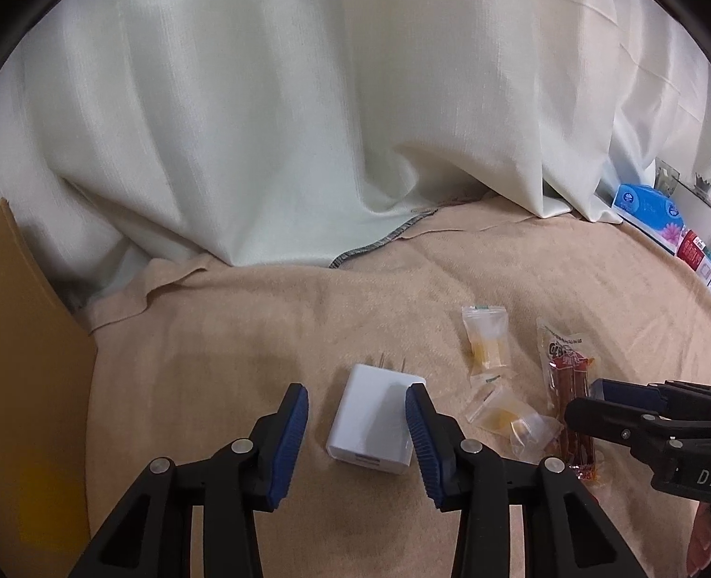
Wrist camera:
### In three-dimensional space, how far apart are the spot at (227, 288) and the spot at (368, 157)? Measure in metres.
0.171

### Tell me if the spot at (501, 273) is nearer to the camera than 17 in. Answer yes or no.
yes

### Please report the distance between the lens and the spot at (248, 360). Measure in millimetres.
170

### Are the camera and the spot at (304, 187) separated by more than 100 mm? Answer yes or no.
yes

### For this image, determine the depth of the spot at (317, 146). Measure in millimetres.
227

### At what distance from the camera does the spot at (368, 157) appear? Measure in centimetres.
25.2

